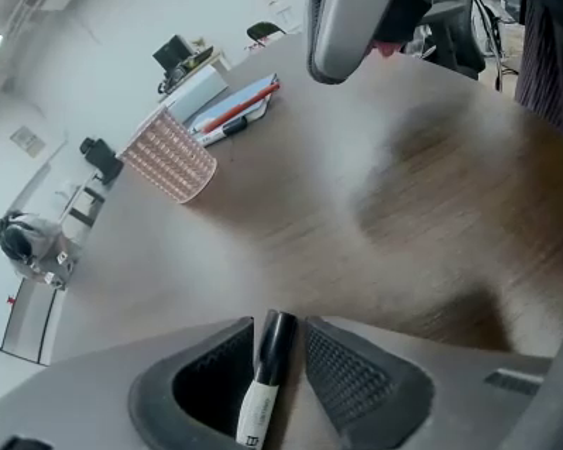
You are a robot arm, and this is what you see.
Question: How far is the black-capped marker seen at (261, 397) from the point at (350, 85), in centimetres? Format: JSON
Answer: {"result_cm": 31.4}

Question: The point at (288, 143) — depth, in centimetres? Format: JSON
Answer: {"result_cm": 21.9}

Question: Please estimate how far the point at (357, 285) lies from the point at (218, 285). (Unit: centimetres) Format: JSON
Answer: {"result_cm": 10.5}

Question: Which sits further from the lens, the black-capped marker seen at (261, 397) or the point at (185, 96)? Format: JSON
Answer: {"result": "point at (185, 96)"}

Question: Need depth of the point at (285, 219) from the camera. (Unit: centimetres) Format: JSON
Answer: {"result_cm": 16.4}

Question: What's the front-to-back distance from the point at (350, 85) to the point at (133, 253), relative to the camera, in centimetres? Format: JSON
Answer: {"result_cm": 4.4}

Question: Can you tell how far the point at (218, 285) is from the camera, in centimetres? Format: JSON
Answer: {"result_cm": 16.2}

